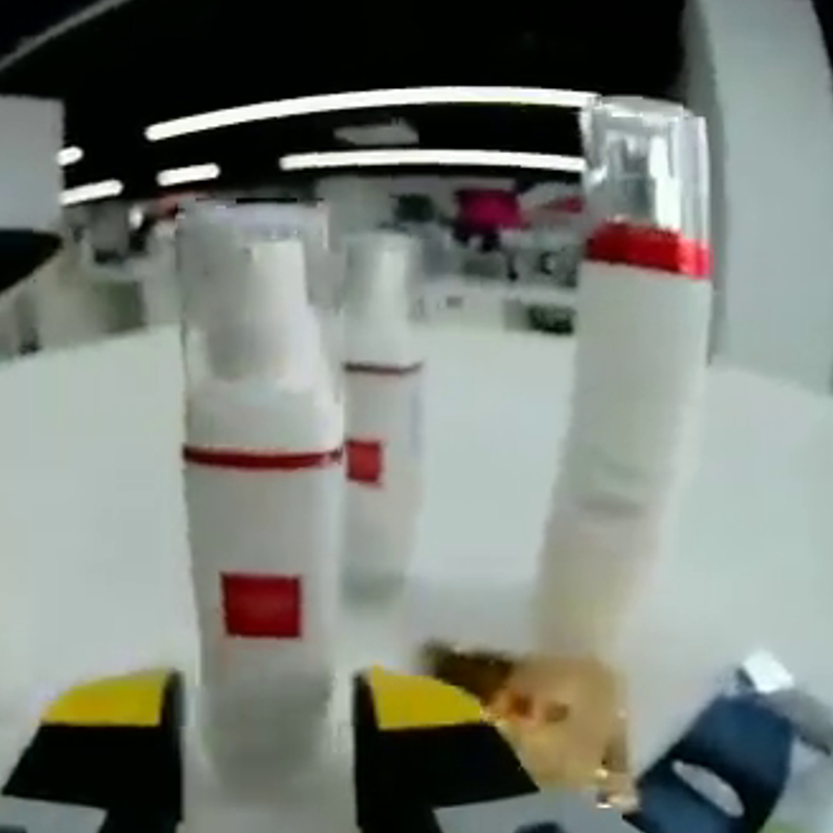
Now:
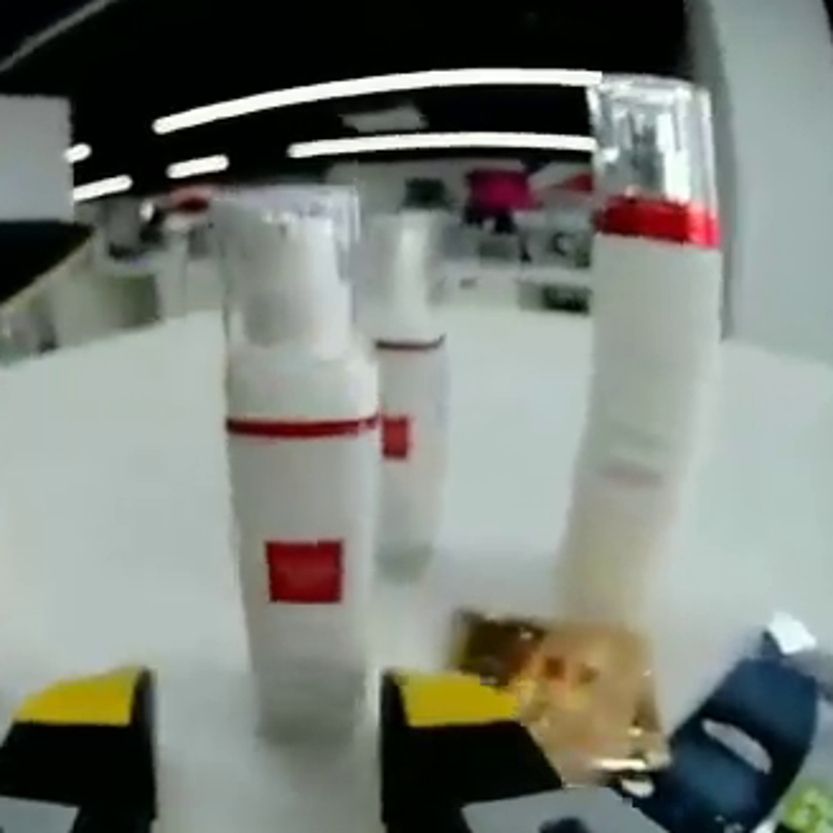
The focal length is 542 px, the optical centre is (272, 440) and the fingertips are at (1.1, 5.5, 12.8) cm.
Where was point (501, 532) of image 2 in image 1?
[476, 560]
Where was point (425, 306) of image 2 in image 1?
[405, 326]
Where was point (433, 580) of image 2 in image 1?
[404, 608]
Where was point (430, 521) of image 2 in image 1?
[402, 550]
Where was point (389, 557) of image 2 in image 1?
[358, 586]
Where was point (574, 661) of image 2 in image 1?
[543, 699]
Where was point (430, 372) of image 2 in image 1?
[406, 397]
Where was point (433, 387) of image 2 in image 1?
[408, 414]
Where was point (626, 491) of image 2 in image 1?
[604, 523]
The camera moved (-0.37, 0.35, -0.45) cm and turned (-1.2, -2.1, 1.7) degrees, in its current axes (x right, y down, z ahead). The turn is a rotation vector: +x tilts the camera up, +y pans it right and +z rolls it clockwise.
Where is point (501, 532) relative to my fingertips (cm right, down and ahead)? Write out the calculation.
Same point in image 1: (476, 560)
Lens distortion: too large to triangulate
Depth ≈ 20.7 cm
Right of the camera ≈ 9.4 cm
Down from the camera ≈ 3.8 cm
Offset = (right, down, depth) - fingertips = (9.4, 3.8, 20.7) - (1.1, 5.5, 12.8) = (8.3, -1.7, 7.9) cm
Between the fingers? no
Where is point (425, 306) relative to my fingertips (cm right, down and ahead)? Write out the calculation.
Same point in image 1: (405, 326)
Lens distortion: small
With the camera's turn undone = (405, 326) rotated by (1.2, 2.1, -1.7) degrees = (423, 309)
Parallax in y = 309 - 306 = 3 px, too small to triangulate
Depth ≈ 15.8 cm
Right of the camera ≈ 4.7 cm
Down from the camera ≈ -4.1 cm
Offset = (right, down, depth) - fingertips = (4.7, -4.1, 15.8) - (1.1, 5.5, 12.8) = (3.6, -9.6, 3.0) cm
Between the fingers? no
